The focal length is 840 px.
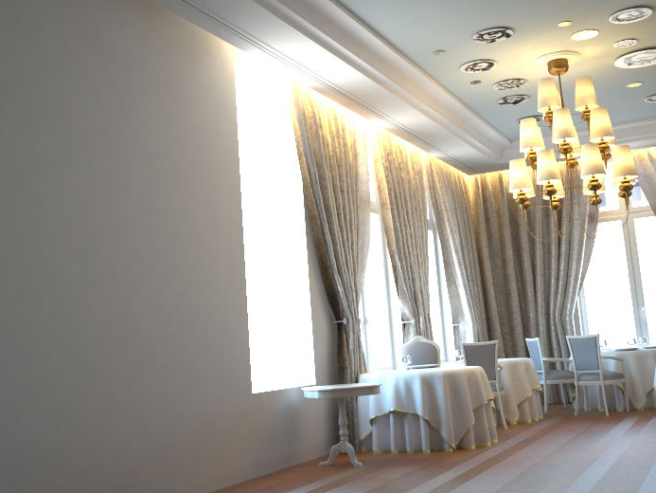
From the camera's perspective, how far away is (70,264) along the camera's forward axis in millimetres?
5920

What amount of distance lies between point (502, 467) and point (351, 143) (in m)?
4.61

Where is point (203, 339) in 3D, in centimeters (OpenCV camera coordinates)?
(-109, 82, 735)

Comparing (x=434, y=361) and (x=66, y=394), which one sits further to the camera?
(x=434, y=361)

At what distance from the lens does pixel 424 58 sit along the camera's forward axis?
31.3 feet

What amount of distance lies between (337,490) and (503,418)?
440 cm

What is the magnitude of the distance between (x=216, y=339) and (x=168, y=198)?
4.46 feet

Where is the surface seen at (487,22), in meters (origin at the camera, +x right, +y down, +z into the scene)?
(1.63, -2.29, 8.58)

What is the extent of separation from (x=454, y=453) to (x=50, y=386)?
4.59m

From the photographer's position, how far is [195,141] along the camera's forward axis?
24.9 feet

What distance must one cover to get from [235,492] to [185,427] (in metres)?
0.71

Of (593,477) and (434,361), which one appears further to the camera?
(434,361)

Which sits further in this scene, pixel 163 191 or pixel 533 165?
pixel 533 165

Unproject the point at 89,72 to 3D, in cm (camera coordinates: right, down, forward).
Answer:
(-183, -133, 633)

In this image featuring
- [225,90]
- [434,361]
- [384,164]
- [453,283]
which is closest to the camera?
[225,90]

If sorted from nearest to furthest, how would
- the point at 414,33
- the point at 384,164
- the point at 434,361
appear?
the point at 414,33 → the point at 434,361 → the point at 384,164

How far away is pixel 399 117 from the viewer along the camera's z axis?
11.0 m

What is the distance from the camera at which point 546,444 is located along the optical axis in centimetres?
906

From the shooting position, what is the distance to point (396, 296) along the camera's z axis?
1193 centimetres

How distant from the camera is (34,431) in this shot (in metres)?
5.45

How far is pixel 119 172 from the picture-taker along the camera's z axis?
6.54m

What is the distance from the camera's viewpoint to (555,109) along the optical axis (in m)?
9.35

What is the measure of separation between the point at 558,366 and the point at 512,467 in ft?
20.3
